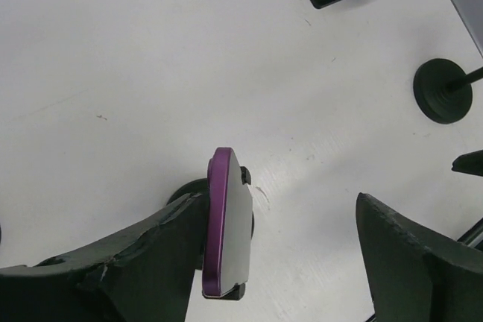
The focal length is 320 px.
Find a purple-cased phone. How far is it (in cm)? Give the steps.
Position in the image: (226, 253)
Edges: (224, 295), (232, 149)
Span in pixels = √((232 − 224)² + (295 − 149)²) = 146 px
Physical span ≈ 6.7 cm
Distance = focal length × physical span ÷ span in pixels = 320 × 6.7 ÷ 146 = 14.7 cm
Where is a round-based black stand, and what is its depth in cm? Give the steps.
Position in the image: (444, 103)
Edges: (428, 61), (457, 120)
Span in pixels = √((457 − 428)² + (120 − 61)²) = 66 px
Physical span ≈ 10.7 cm
Distance = focal length × physical span ÷ span in pixels = 320 × 10.7 ÷ 66 = 51.9 cm
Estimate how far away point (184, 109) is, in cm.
41.9
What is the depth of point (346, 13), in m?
0.510
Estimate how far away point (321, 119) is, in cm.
47.1
